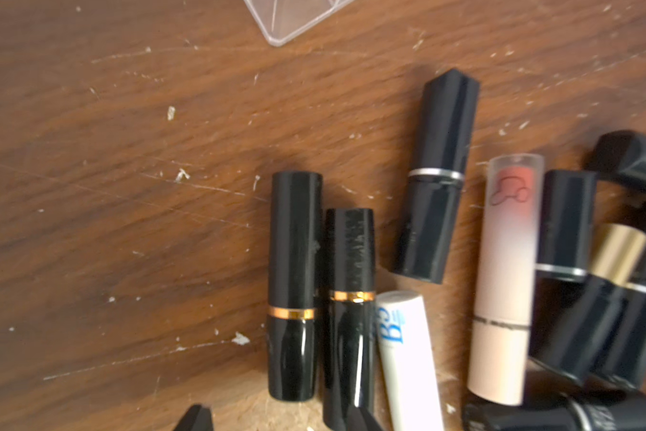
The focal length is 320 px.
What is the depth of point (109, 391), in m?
0.13
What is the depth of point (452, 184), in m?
0.12
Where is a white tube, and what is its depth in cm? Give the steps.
Position in the image: (409, 380)
Edge pixels: (386, 393), (436, 384)
Size in pixels = √((436 − 386)² + (393 − 384)²) = 51 px
Physical size ≈ 1.9 cm
Distance from the camera = focal length × physical size / size in pixels = 320 × 1.9 / 51 = 11.9 cm
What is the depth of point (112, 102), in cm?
13.1
